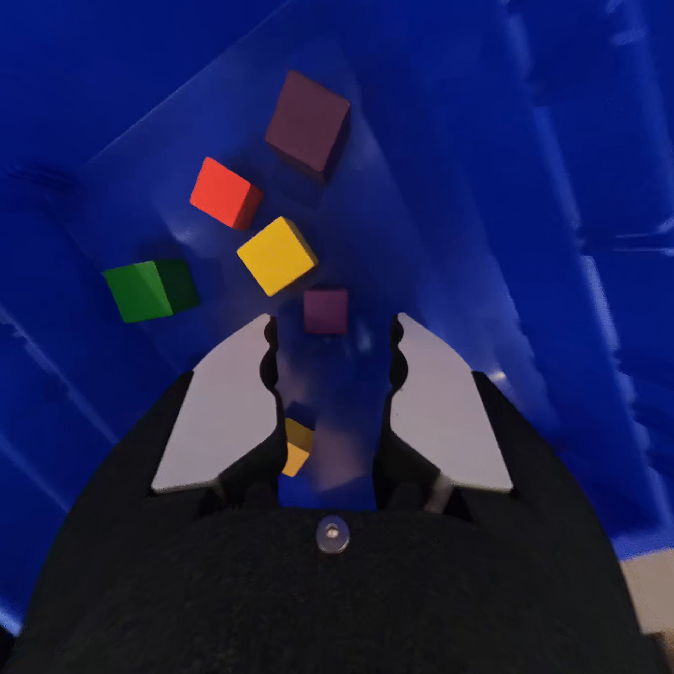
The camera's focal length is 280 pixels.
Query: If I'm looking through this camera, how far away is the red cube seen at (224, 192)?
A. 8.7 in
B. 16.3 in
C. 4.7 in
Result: C
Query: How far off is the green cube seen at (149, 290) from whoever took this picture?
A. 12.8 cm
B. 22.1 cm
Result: A
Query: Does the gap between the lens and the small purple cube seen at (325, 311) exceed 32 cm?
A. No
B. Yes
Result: A
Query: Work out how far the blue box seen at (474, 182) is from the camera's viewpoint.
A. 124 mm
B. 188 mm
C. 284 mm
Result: A
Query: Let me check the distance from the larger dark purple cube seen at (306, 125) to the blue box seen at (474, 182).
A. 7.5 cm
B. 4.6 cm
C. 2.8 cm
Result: A
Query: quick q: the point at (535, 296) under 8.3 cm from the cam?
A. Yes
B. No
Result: B
